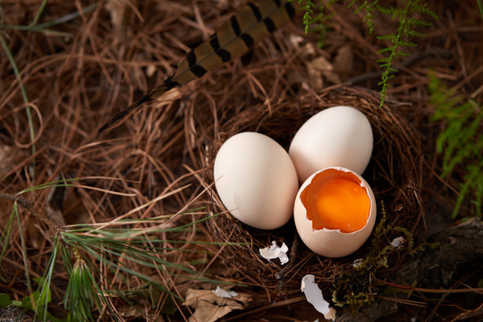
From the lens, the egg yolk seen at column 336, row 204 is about three hundred thirty-three millimetres away.
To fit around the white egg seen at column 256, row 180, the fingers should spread forty-one millimetres.
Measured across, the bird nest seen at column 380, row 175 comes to one hundred twenty-four millimetres.
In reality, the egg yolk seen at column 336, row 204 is thirty-six millimetres wide.
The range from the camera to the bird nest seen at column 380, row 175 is three hundred seventy-one millimetres.
